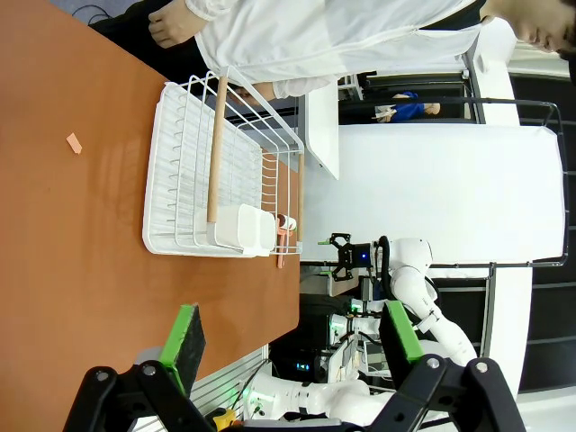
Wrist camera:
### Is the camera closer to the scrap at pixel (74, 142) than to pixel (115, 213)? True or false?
True

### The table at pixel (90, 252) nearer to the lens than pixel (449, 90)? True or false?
True

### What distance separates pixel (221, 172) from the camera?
70.7cm

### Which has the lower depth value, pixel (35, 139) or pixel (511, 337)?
Pixel (35, 139)

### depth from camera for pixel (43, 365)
28.8cm

